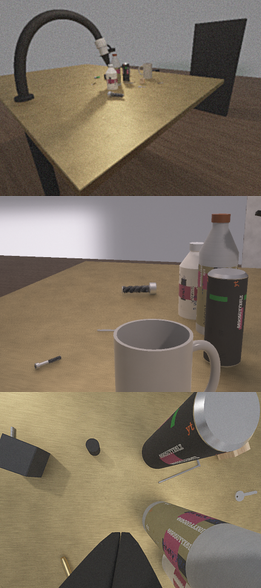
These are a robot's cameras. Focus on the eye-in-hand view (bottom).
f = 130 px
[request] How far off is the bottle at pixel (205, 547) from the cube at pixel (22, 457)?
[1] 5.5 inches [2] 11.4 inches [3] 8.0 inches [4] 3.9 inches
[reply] 3
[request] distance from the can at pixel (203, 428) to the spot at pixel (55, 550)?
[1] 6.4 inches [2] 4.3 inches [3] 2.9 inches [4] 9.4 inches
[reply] 4
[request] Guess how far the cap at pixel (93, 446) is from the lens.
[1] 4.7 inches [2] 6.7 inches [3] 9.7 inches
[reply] 2
